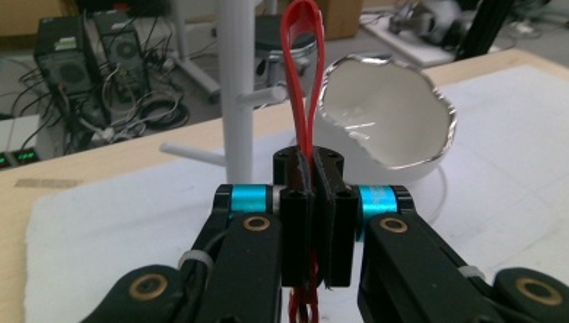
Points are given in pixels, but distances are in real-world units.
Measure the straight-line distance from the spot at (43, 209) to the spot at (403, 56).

239 cm

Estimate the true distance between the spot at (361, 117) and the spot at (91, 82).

132 cm

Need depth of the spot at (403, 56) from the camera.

227 cm

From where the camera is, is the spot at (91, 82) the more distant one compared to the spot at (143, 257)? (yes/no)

Yes

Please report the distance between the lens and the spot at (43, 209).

28 cm

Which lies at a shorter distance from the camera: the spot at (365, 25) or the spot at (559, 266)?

The spot at (559, 266)

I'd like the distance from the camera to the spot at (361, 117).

34 cm

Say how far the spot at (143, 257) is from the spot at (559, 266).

36 cm

